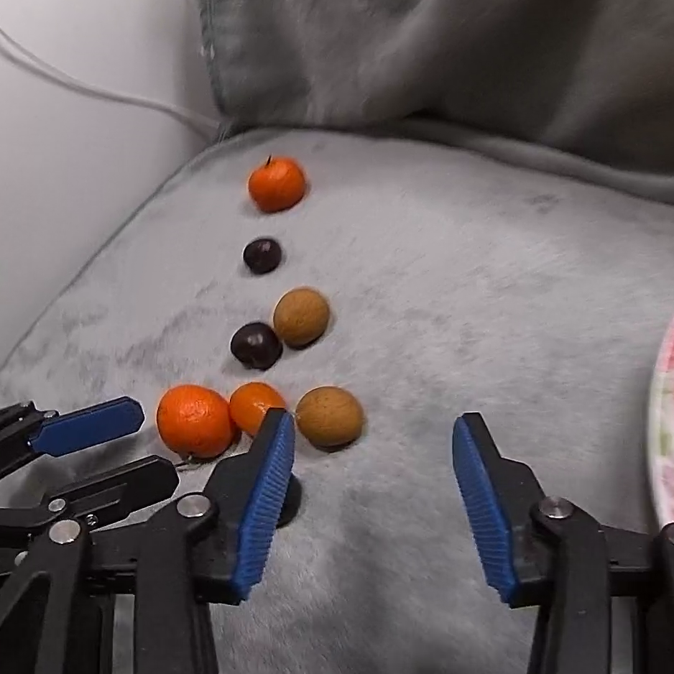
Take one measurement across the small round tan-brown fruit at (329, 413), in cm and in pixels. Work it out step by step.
Actual span ~ 2.5 cm
Opposite edges: (329, 386), (329, 448)
Apparent span = 448 - 386 = 62 px
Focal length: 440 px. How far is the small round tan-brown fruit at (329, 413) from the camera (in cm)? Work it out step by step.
Depth = focal length * actual span / apparent span = 440 * 2.5 / 62 = 17.7 cm
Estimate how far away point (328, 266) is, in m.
0.251
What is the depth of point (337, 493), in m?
0.167
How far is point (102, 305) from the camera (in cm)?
29.7
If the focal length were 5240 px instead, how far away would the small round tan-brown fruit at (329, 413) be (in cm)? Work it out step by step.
Depth = focal length * actual span / apparent span = 5240 * 2.5 / 62 = 211.3 cm
